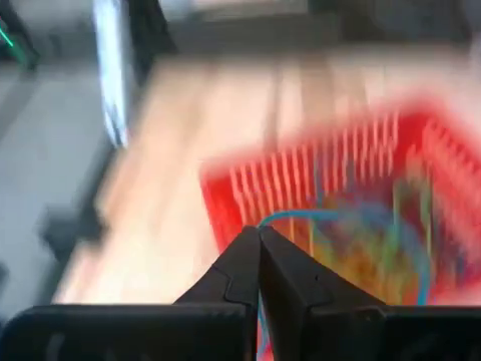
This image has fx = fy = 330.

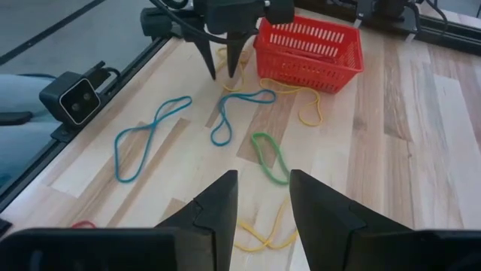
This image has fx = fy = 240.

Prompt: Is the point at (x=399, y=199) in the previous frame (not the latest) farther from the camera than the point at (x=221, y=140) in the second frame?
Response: No

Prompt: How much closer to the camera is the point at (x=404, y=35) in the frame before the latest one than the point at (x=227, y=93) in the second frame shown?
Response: 5.4 cm

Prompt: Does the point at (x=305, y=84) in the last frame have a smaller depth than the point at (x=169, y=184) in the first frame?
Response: No

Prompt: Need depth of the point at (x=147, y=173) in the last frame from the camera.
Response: 27.0 cm

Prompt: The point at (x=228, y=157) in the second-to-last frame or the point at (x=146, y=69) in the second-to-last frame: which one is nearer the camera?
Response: The point at (x=228, y=157) in the second-to-last frame

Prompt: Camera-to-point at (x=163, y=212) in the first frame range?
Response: 26.1 cm

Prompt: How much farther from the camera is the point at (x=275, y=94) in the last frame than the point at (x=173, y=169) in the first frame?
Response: 7.9 cm

